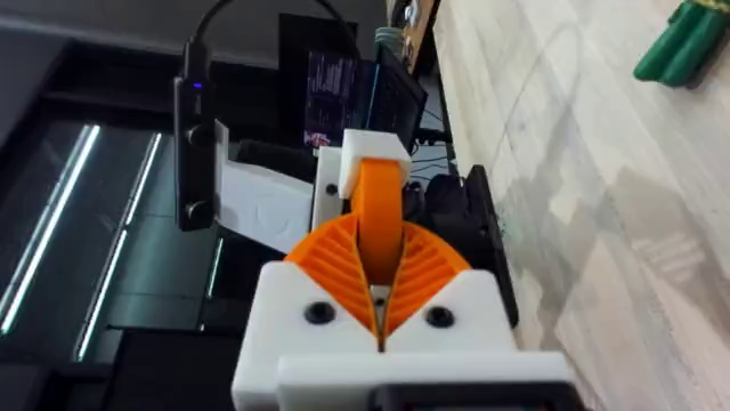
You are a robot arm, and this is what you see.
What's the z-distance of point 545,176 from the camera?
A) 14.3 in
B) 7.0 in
A
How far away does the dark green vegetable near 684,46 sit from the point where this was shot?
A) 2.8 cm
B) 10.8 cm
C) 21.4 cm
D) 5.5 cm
C
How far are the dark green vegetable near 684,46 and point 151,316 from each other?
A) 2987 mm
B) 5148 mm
A
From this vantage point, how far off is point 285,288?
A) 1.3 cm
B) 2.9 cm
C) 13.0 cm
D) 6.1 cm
C
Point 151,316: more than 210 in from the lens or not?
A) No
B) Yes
A
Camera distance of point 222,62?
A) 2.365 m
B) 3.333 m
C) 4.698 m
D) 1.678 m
B
